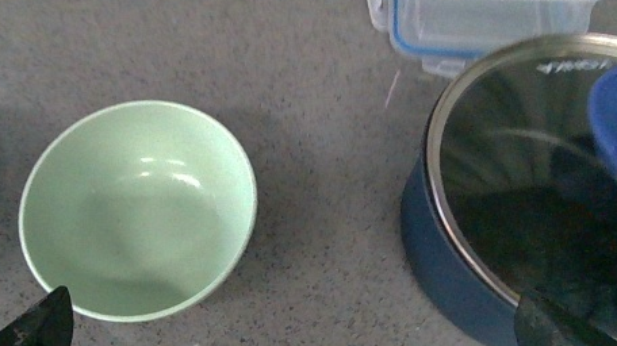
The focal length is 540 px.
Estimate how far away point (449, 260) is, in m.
0.26
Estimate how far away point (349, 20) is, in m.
0.42
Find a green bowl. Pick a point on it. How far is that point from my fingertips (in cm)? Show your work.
Where the fingertips would meet: pixel (280, 301), depth ≈ 10.0 cm
Green bowl: pixel (137, 215), depth ≈ 35.7 cm
Forward = object depth − fingertip depth = 35.7 − 10.0 = 25.7 cm
Right of the fingertips ≈ -7.5 cm
Down from the fingertips ≈ 0.0 cm
Total distance = √(forward² + right² + down²) = √(25.7² + (-7.5)² + 0.0²) = 26.8 cm
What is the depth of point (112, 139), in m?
0.34
